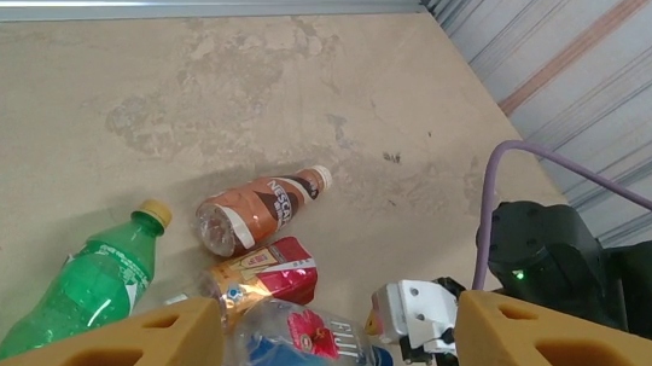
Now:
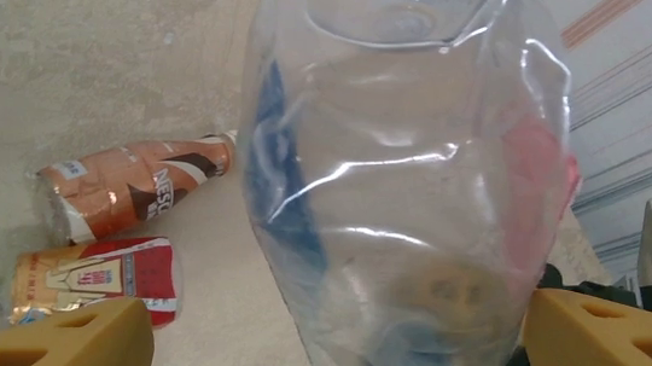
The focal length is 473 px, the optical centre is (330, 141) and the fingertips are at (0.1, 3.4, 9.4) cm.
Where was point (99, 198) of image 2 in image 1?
[250, 210]
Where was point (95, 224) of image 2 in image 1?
[252, 229]
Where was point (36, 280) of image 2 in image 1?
[224, 269]
